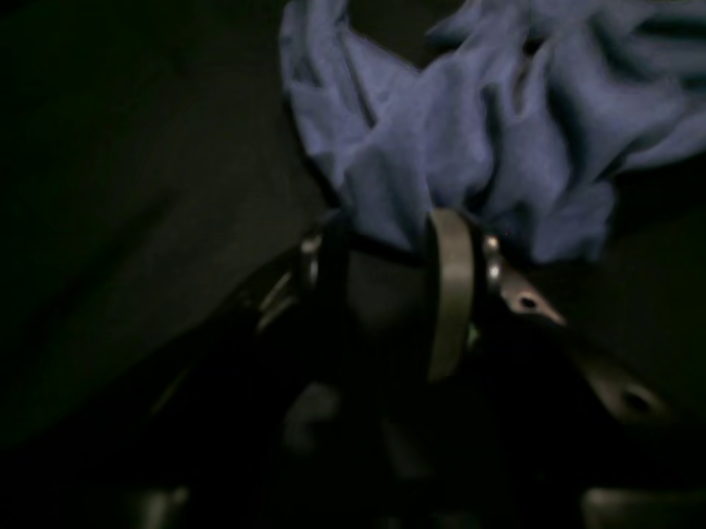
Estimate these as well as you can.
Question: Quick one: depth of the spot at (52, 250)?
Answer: 24.3 centimetres.

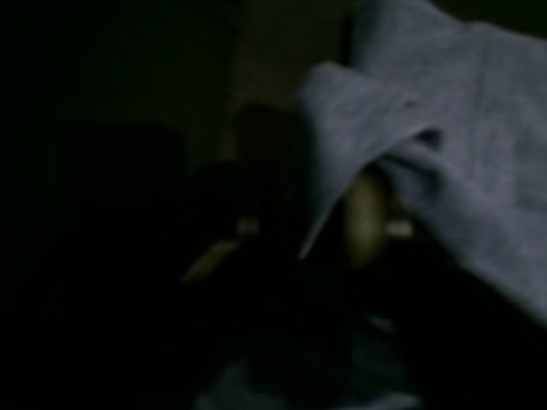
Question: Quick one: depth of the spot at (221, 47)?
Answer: 15.8 centimetres.

